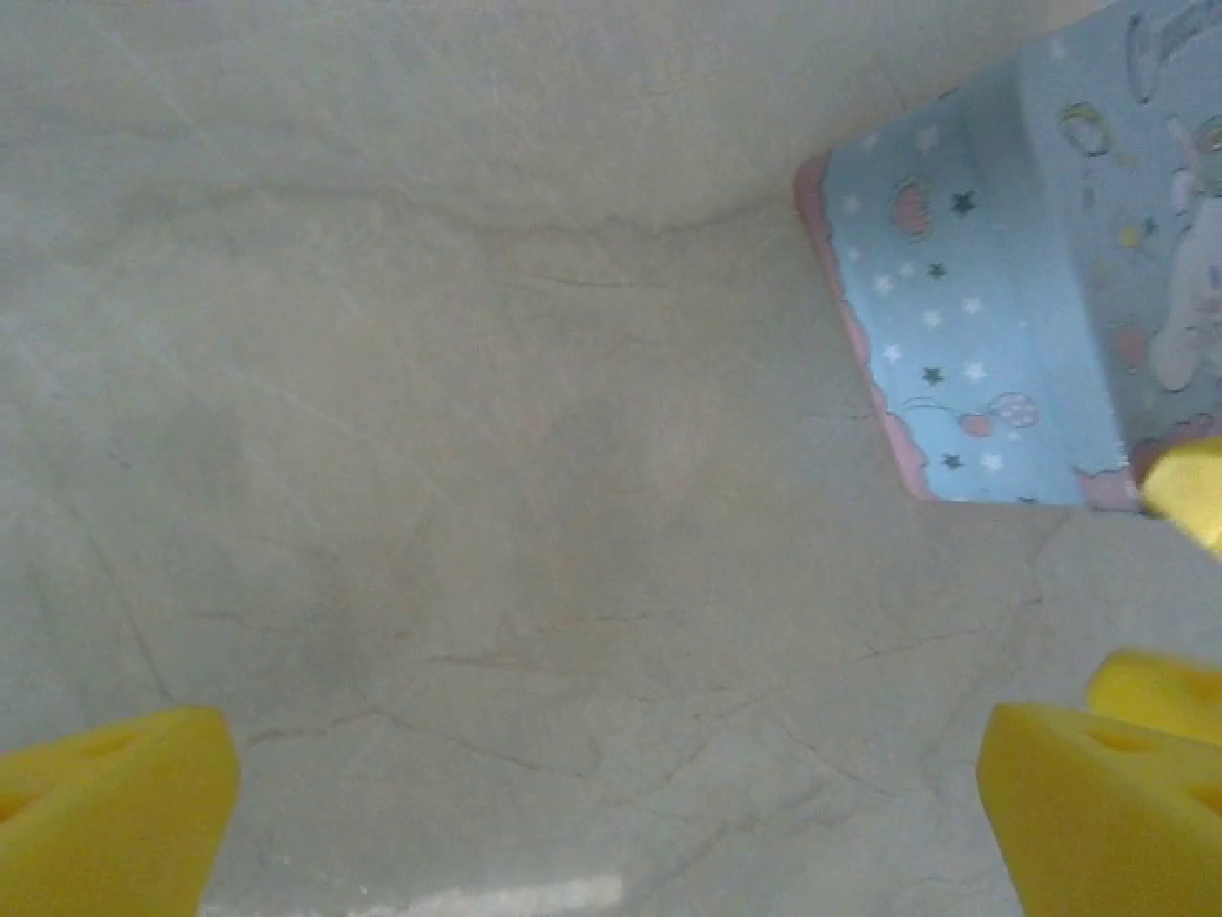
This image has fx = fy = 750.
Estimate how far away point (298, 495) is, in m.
0.16
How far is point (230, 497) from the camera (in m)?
0.16
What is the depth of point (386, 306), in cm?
17.2
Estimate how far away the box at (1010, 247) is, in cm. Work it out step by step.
Real span ≈ 12.5 cm
Endpoints: (1010, 56), (1010, 503)
Span in pixels = 503 - 56 = 447 px
Distance = focal length * real span / span in pixels = 750 * 12.5 / 447 = 21.0 cm
